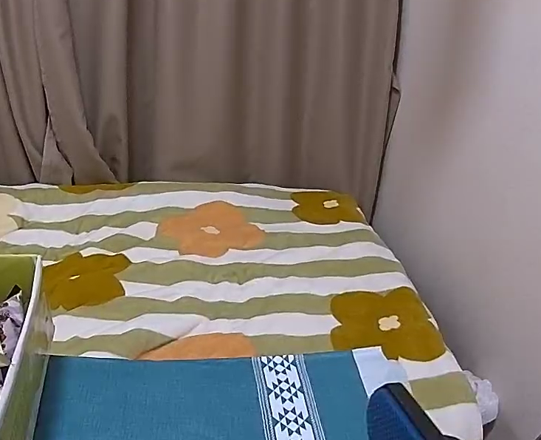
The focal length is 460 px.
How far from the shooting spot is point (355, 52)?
57.26 inches

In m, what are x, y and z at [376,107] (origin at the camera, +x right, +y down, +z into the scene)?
(0.369, -0.380, 1.495)

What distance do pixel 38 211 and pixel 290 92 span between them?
0.909 m

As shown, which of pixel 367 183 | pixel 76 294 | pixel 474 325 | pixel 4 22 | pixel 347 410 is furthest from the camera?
pixel 367 183

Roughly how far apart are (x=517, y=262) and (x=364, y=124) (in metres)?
0.779

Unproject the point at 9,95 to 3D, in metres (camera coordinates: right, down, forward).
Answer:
(-0.817, -0.423, 1.255)

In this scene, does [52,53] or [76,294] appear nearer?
[76,294]

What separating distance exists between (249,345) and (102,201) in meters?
0.685

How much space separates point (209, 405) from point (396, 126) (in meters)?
1.214

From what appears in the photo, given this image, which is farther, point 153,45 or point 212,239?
point 153,45

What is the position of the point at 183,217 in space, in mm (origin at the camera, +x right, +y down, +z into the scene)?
(-243, -7, 1258)

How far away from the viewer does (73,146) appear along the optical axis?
1379 mm

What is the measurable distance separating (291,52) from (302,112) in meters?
0.222

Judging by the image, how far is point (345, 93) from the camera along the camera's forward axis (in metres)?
1.498

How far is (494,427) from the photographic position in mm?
897

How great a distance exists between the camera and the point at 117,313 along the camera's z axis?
0.882m

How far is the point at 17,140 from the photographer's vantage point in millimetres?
1357

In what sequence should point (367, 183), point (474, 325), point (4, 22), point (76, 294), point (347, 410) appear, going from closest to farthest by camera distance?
1. point (347, 410)
2. point (76, 294)
3. point (474, 325)
4. point (4, 22)
5. point (367, 183)

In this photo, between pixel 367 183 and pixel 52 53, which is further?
pixel 367 183

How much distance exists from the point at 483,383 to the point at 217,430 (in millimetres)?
752

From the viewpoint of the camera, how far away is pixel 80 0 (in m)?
1.194

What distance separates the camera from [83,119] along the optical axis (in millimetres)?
1329

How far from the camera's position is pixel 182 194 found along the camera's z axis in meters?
1.358
